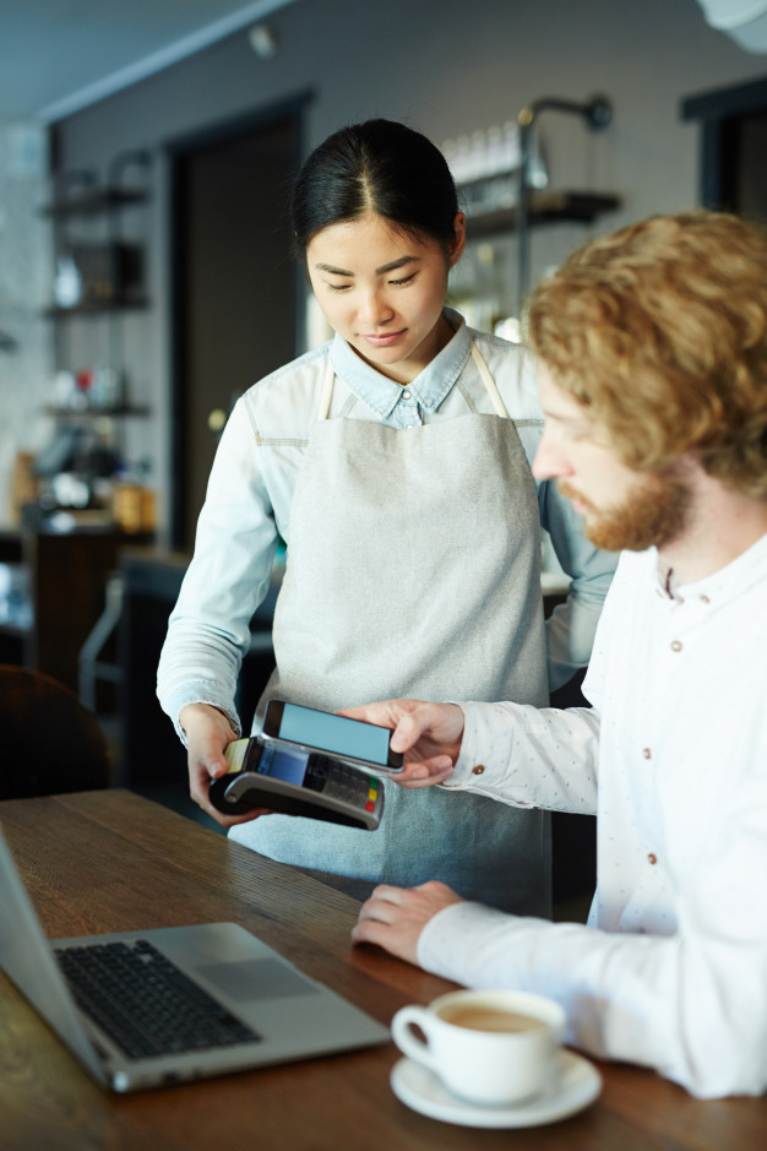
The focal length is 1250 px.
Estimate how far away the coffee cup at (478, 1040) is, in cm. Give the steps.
Endpoints: (390, 1028), (564, 1031)
Physical span: about 11.1 cm
Span in the image = sqrt((564 - 390)^2 + (1031 - 1028)^2) = 174 px
Distance = focal length * physical span / span in the image = 1250 * 11.1 / 174 = 79.7 cm
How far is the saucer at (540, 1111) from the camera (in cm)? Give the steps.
Endpoints: (394, 1095), (601, 1089)
Physical span: about 13.6 cm
Span in the image = sqrt((601 - 394)^2 + (1095 - 1089)^2) = 207 px
Distance = focal length * physical span / span in the image = 1250 * 13.6 / 207 = 82.1 cm
